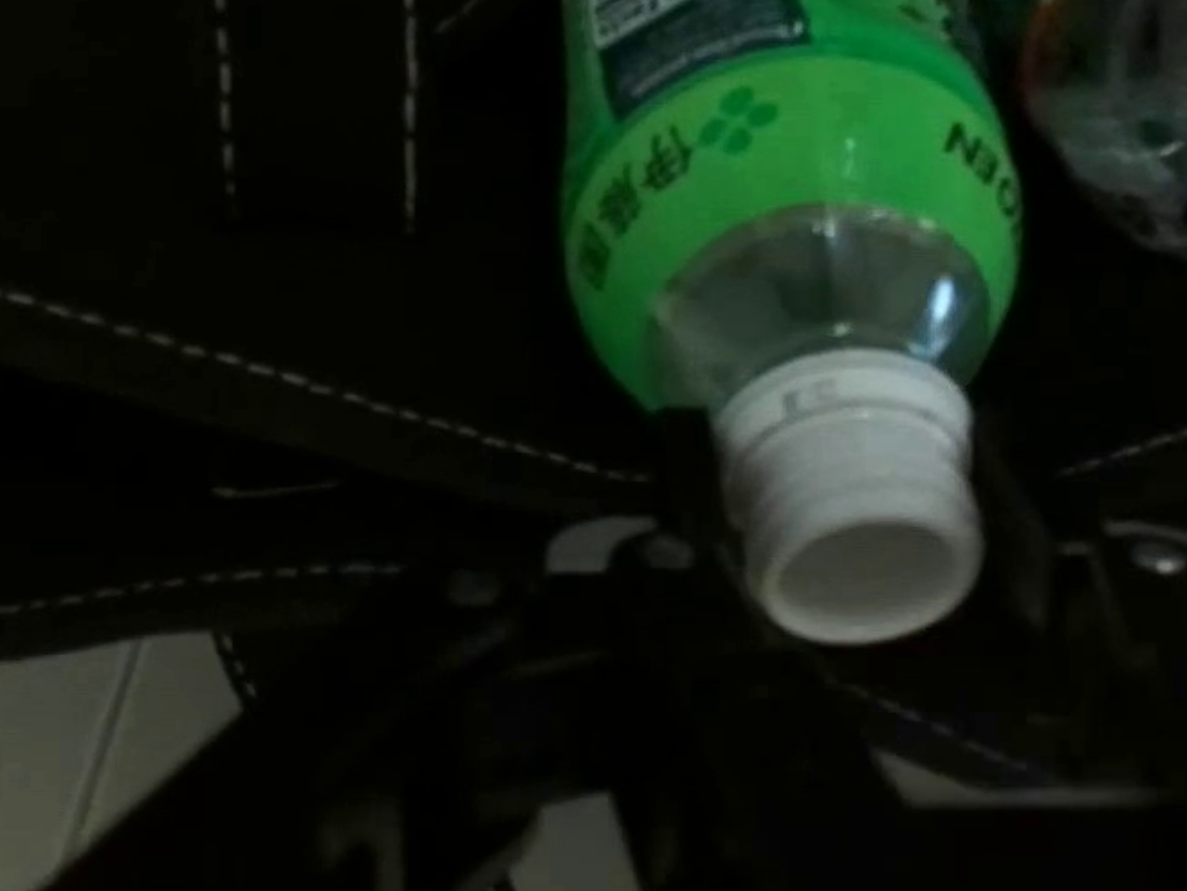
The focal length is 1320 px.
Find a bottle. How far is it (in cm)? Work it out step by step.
Position in the image: (791, 186)
Edge pixels: (590, 340), (1005, 149)
Apparent size = sqrt((1005 - 590)^2 + (340 - 149)^2) = 457 px
Actual size: about 6.2 cm
Distance = focal length * actual size / apparent size = 1320 * 6.2 / 457 = 17.9 cm
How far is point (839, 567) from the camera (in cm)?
14.9
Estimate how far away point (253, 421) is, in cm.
18.2
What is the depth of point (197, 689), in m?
0.370
